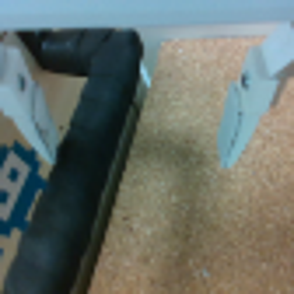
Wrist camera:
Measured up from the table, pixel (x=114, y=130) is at 15 cm.
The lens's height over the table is 30 cm.
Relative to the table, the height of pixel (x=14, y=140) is 13 cm.
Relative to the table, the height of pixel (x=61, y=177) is 16 cm.
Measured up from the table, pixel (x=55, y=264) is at 15 cm.
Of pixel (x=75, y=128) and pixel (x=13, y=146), pixel (x=13, y=146) is lower.
